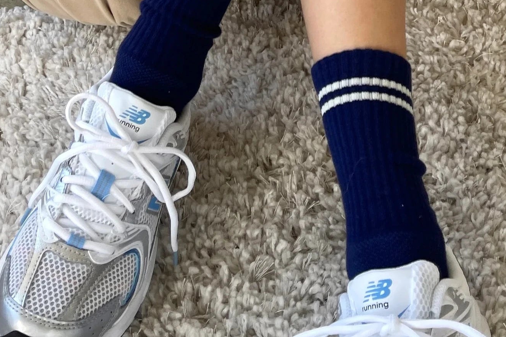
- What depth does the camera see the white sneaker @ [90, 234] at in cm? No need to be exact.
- 64cm
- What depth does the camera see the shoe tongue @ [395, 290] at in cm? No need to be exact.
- 60cm
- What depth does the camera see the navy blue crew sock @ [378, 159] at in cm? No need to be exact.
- 62cm
